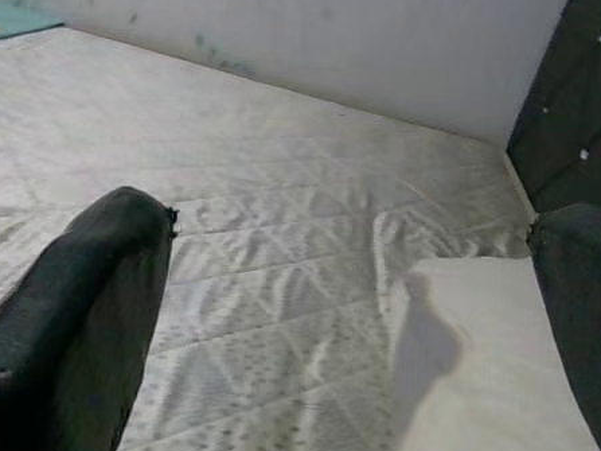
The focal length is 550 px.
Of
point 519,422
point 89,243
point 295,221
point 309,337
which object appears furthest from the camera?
point 295,221

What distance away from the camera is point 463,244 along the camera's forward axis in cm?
90.9

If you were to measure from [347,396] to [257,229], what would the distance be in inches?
11.85

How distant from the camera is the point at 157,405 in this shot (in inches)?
20.72

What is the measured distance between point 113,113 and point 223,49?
452 millimetres

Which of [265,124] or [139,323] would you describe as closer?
[139,323]

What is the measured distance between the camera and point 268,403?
560 millimetres

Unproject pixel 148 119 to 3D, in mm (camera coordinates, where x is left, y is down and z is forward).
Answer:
(289, -203, 1044)

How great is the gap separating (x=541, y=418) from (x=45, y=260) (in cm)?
42.4

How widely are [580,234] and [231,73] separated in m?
1.394

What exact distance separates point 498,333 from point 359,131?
2.608ft

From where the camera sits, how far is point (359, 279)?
0.767 m

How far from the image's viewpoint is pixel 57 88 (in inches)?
42.28

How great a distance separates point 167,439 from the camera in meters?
0.500

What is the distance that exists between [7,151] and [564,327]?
0.905 meters

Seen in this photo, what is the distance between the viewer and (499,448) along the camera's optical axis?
399mm

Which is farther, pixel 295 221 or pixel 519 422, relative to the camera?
pixel 295 221

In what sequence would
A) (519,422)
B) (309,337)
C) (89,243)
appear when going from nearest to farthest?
(89,243) → (519,422) → (309,337)

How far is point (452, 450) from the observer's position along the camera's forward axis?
41.4 cm

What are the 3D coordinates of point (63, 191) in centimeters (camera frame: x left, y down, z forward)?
(33.4, -4.8, 78.2)

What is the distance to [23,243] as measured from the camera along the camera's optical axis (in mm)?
673

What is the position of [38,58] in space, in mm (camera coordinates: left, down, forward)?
(567, -361, 1181)

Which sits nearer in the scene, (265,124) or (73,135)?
(73,135)
